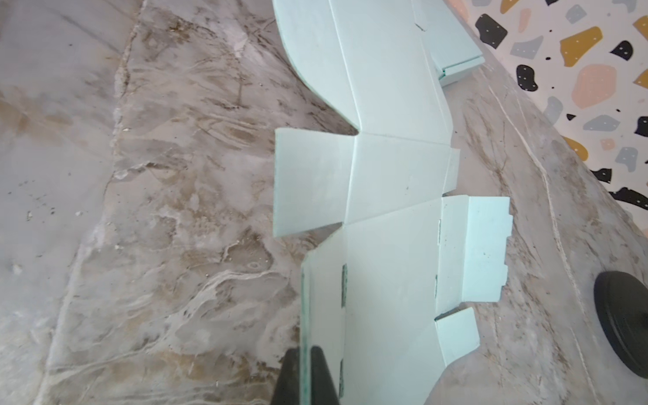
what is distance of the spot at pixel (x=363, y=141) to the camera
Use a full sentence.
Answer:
The image puts the spot at pixel (x=363, y=141) at a depth of 14.2 centimetres.
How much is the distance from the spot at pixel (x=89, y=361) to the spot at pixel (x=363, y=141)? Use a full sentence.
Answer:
The spot at pixel (x=89, y=361) and the spot at pixel (x=363, y=141) sit about 19.4 centimetres from each other.
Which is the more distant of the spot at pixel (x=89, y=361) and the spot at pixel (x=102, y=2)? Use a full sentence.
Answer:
Out of the spot at pixel (x=89, y=361) and the spot at pixel (x=102, y=2), the one further from the camera is the spot at pixel (x=102, y=2).
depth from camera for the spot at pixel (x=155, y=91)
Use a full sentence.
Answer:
The depth of the spot at pixel (x=155, y=91) is 23.6 centimetres.
